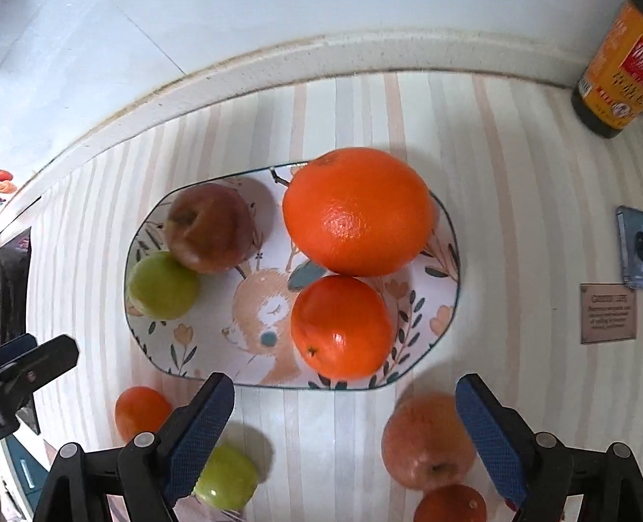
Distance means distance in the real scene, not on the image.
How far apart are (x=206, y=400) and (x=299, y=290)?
13.2 centimetres

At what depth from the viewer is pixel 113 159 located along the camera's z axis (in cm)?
31.7

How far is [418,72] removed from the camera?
0.759 feet

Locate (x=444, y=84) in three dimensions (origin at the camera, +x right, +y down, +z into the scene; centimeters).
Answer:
(10.6, -16.3, 22.4)

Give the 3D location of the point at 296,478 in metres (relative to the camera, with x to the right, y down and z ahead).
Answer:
(-0.024, 0.173, 0.198)

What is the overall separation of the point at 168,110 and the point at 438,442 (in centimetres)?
38.6

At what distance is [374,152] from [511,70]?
0.204 metres

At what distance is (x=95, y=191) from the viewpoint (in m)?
0.317

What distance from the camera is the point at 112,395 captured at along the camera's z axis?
0.847ft

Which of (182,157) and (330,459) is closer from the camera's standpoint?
(330,459)

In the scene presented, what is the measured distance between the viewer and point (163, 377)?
242 millimetres

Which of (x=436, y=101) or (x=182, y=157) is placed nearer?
(x=436, y=101)

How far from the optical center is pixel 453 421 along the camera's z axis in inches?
5.41

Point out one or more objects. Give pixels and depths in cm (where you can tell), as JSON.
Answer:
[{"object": "sauce bottle", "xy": [631, 54]}, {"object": "smaller orange", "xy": [341, 329], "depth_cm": 14.9}, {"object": "small green fruit", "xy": [226, 482], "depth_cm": 16.9}, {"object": "green apple", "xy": [162, 285], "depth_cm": 19.1}, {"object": "pale red apple", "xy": [426, 441], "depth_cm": 13.3}, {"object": "brown apple", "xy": [209, 227], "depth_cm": 18.1}]

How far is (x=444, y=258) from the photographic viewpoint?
179mm

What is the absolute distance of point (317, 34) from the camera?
213 millimetres

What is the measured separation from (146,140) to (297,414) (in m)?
0.342

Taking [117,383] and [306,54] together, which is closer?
[306,54]
